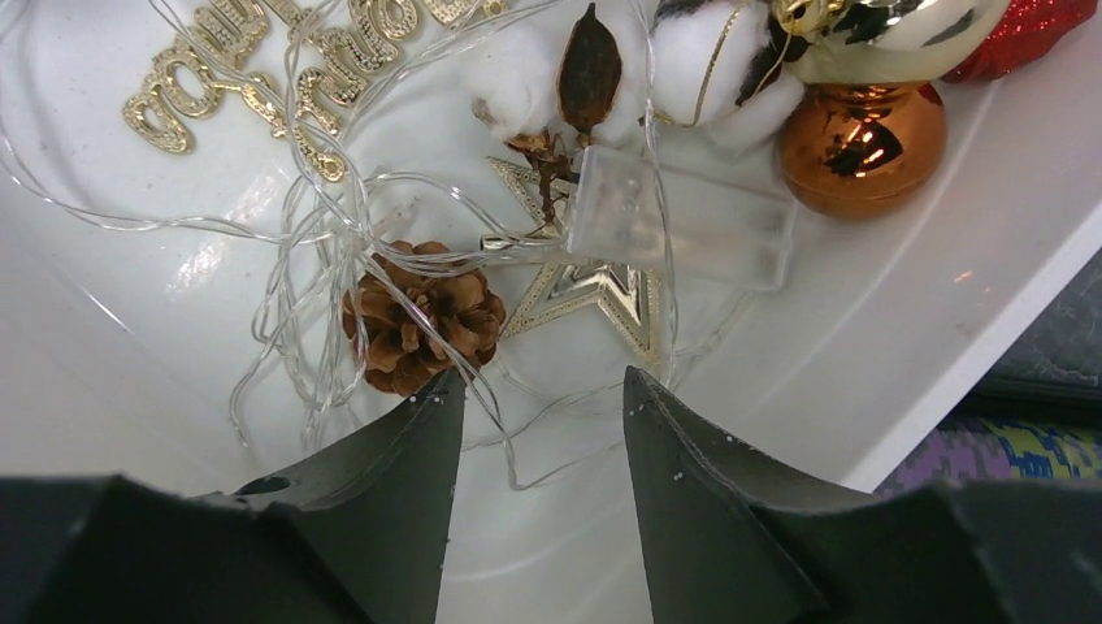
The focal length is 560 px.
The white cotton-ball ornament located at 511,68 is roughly 0.03 m across.
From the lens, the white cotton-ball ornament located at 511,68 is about 0.16 m away.
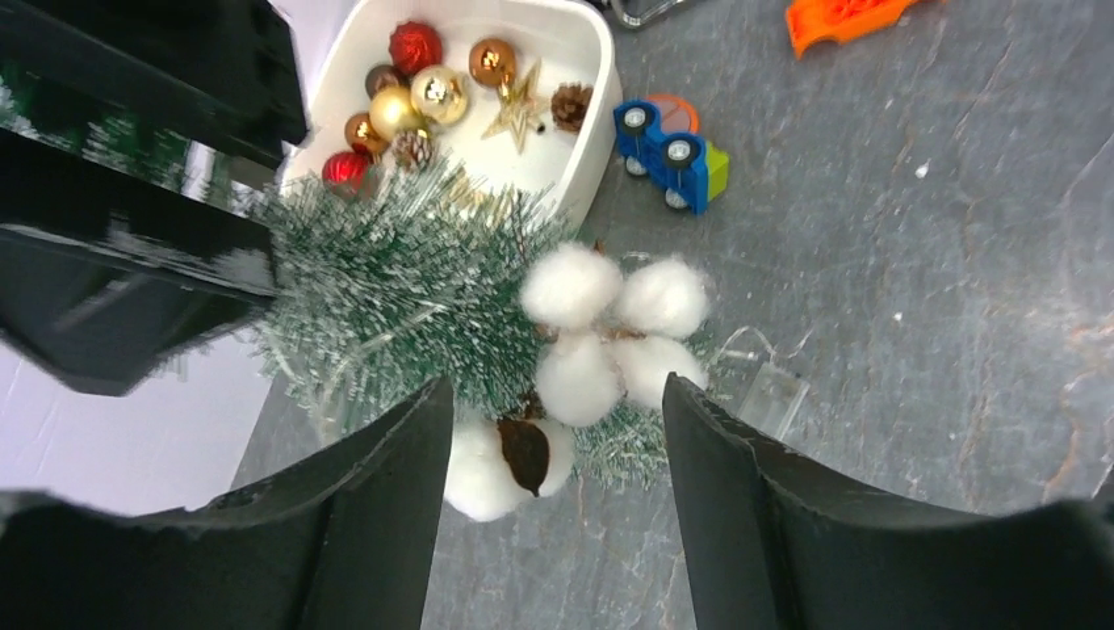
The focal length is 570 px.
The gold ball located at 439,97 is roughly 0.05 m across.
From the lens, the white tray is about 0.49 m away.
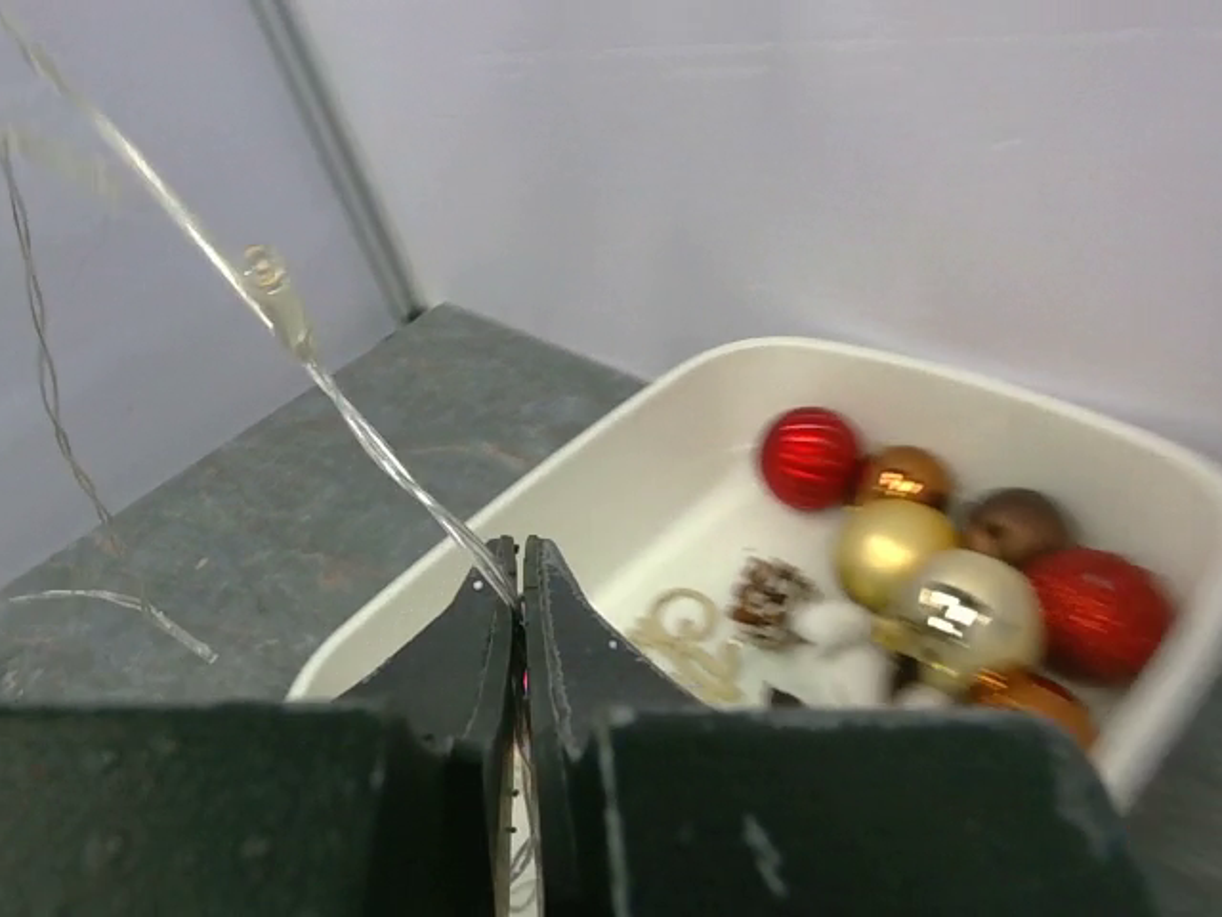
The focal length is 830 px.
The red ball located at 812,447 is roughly 0.05 m across.
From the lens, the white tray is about 0.48 m away.
